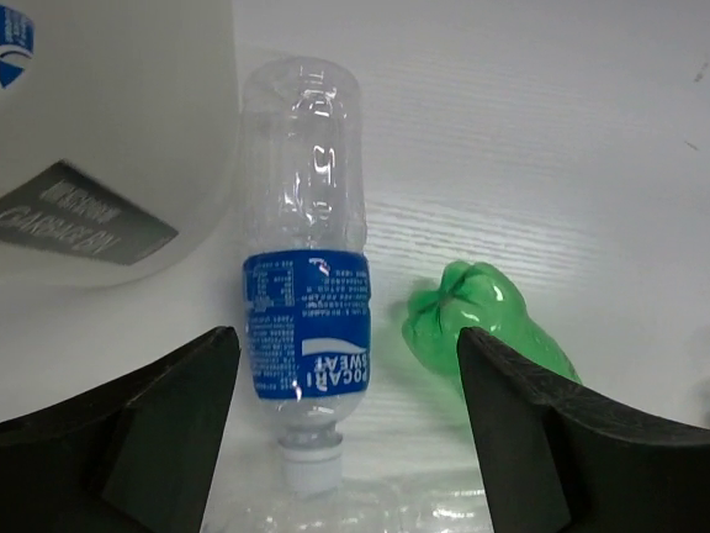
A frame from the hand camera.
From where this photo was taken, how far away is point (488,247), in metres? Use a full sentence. Seen from the camera, point (488,247) lies at a depth of 0.295 metres.
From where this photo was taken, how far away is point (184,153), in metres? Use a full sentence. Seen from the camera, point (184,153) lies at a depth of 0.153 metres.
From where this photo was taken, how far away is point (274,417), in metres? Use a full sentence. Seen from the camera, point (274,417) lies at a depth of 0.230 metres.
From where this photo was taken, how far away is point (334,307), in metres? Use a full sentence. Seen from the camera, point (334,307) lies at a depth of 0.222 metres.
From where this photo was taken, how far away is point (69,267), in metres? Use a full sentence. Seen from the camera, point (69,267) lies at a depth of 0.160 metres.
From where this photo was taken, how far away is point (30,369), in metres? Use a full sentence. Seen from the camera, point (30,369) lies at a depth of 0.253 metres.
